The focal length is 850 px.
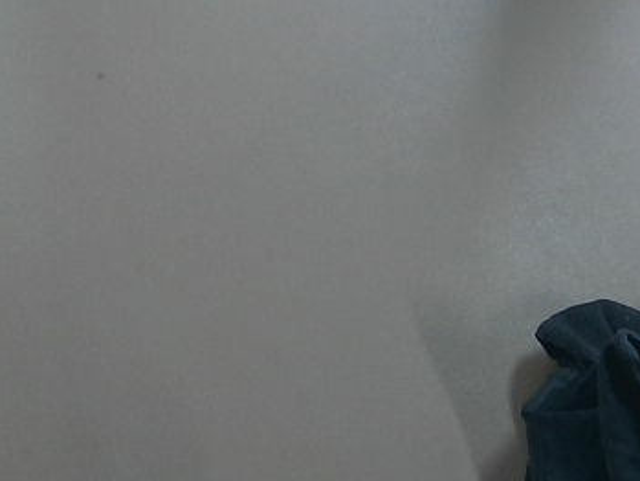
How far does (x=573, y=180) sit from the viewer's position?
1.218 ft

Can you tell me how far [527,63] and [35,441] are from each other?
26.7 centimetres

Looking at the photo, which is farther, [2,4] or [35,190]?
[2,4]

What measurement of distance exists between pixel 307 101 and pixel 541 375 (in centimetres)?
15.8

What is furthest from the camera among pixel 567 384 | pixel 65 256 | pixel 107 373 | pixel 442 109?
pixel 442 109

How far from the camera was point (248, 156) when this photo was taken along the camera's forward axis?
37.1 cm

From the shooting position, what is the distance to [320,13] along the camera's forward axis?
0.41m

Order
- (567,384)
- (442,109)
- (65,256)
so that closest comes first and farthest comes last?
1. (567,384)
2. (65,256)
3. (442,109)

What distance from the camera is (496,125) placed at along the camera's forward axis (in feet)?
1.26

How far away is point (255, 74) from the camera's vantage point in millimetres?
391

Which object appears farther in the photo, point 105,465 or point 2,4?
point 2,4

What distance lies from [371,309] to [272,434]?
0.06 metres

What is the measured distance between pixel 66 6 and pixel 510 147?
0.694ft

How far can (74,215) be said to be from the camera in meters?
0.35

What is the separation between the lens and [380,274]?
0.35 metres

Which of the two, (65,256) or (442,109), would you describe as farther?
(442,109)

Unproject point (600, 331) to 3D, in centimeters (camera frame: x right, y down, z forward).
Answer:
(10.5, 3.4, 31.0)

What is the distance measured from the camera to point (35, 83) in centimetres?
38.4

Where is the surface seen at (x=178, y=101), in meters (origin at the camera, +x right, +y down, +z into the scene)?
(-0.061, -0.060, 0.382)

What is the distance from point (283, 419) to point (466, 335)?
8.0cm

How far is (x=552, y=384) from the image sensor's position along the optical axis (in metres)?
0.30

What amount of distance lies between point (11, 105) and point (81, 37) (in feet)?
0.15

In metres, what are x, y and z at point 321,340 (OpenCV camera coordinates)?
(0.001, 0.039, 0.334)
